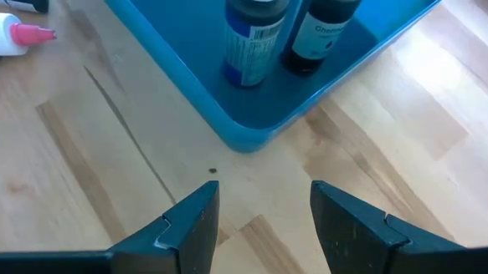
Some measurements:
Operator: In the gripper's frame of reference, is the bottle at 319,24 up or down from the jaws' axis, and how much?
Robot: 0.070 meters up
Operator: The bottle at 319,24 is on the left or the right of the end effector?
Robot: Right
